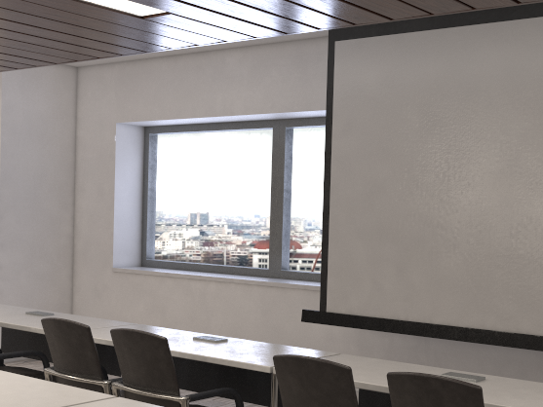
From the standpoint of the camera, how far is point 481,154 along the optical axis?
17.8 feet

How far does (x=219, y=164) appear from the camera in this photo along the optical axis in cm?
826

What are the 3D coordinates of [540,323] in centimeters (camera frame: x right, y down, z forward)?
(163, 73, 515)

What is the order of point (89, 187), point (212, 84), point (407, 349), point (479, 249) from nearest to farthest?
point (479, 249) → point (407, 349) → point (212, 84) → point (89, 187)

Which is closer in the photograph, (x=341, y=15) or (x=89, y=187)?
(x=341, y=15)

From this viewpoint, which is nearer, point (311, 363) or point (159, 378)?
point (311, 363)

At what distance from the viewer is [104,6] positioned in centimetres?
429

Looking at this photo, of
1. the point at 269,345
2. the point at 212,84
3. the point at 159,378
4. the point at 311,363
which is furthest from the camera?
the point at 212,84

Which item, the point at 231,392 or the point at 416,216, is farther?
the point at 416,216

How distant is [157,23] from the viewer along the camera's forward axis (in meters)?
4.61

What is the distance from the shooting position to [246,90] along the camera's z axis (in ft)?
24.7

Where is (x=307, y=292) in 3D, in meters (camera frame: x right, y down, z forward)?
(0.30, 0.73, 7.04)

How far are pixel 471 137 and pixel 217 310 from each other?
310 centimetres

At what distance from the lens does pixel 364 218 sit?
5.97 m

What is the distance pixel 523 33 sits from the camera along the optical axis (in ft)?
17.4

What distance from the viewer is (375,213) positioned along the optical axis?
233 inches

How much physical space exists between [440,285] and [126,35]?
2.50m

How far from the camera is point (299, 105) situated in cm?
715

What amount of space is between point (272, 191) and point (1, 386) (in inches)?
182

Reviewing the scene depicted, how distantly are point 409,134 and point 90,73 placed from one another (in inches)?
165

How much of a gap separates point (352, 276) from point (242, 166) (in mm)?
2386

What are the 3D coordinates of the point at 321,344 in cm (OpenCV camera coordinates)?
(40, 114, 694)

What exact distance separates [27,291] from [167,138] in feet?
6.67
